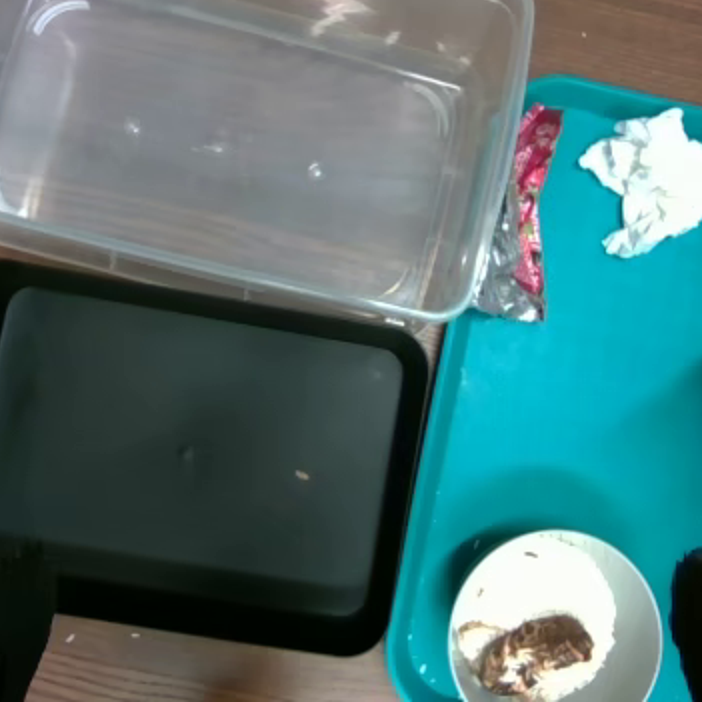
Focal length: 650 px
Carrying the black tray located at (175, 431) to the teal tray located at (611, 413) means a horizontal move to the right in the frame.
The white tissue sits, compared with the black tray located at (175, 431), to the right in the photo.
Sliding the teal tray located at (611, 413) over to the white tissue would move it in the image in this vertical direction: up.
In the image, the sideways direction toward the white bowl located at (641, 661) for the gripper is right.
